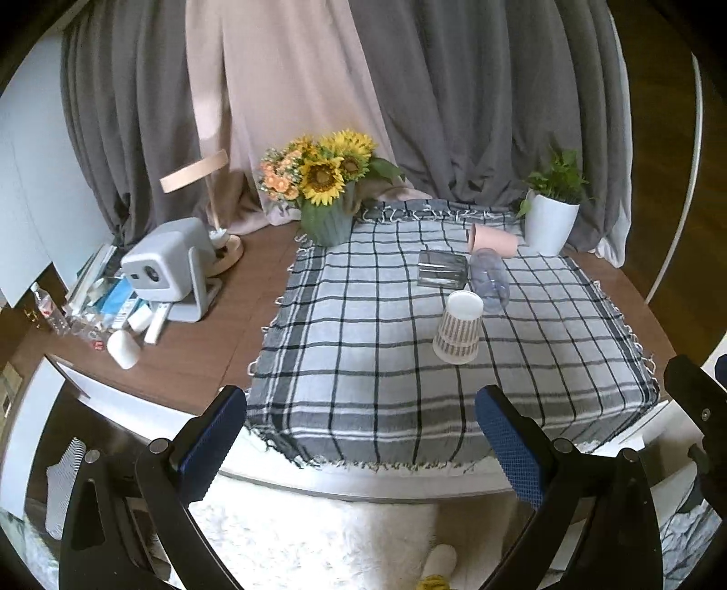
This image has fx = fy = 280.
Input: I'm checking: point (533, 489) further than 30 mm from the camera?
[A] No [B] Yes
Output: [B] Yes
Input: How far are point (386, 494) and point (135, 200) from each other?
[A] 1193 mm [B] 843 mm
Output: [A] 1193 mm
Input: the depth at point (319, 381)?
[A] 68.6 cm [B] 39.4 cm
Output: [B] 39.4 cm
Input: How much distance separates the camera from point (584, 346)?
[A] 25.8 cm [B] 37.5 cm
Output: [B] 37.5 cm
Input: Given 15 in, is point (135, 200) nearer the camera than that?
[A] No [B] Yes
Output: [A] No
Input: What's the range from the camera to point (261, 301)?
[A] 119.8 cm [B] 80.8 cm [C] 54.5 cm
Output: [C] 54.5 cm
